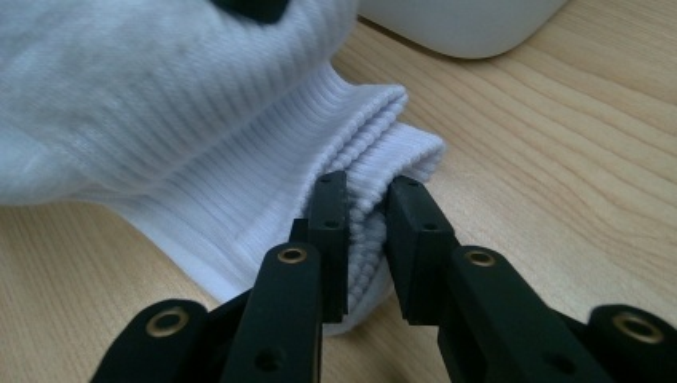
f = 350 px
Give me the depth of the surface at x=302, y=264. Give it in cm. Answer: Its depth is about 6.4 centimeters.
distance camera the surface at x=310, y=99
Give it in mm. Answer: It's roughly 110 millimeters from the lens.
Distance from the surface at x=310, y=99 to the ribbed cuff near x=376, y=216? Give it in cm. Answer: It's about 4.4 centimeters.
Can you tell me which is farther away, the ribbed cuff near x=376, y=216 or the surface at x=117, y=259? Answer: It's the surface at x=117, y=259.
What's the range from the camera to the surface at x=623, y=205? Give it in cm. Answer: I'd say 11.2 centimeters.
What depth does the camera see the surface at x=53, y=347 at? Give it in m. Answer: 0.109 meters or so.
